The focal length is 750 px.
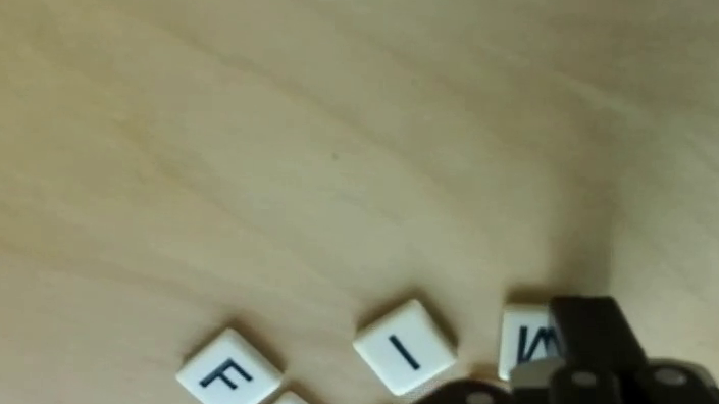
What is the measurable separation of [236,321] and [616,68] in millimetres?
104

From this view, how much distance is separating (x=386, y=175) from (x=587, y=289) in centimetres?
5.3

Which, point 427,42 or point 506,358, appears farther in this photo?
point 506,358

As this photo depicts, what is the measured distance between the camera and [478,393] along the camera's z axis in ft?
0.382

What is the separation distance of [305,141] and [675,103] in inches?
3.08

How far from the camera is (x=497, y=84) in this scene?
0.154m

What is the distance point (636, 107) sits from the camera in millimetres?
152

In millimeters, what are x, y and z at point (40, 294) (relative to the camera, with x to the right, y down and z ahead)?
(-74, 22, 186)

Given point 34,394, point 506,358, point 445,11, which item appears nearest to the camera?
point 445,11

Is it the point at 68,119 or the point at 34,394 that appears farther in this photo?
the point at 34,394

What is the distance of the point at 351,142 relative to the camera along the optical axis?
16.3 cm

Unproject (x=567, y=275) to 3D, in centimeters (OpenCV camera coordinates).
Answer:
(4.8, 1.7, 16.6)

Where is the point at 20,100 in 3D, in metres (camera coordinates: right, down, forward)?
(-0.071, -0.021, 0.170)

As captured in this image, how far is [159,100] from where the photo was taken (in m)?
0.166

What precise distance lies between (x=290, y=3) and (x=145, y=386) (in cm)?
10.0

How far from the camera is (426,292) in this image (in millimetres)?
172

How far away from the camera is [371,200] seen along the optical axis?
6.56 inches

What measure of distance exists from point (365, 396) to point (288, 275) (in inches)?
1.44

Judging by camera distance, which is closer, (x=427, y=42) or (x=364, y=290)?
(x=427, y=42)

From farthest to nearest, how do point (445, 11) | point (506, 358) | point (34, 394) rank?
point (34, 394) → point (506, 358) → point (445, 11)

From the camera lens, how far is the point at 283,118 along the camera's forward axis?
163 mm

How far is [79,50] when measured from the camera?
6.48 inches
